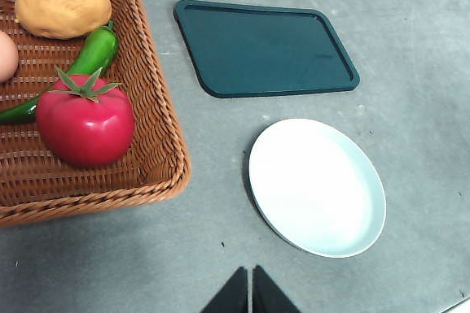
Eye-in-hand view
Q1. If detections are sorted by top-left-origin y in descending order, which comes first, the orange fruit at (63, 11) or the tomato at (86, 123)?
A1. The tomato.

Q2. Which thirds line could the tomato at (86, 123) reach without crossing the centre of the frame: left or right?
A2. Left.

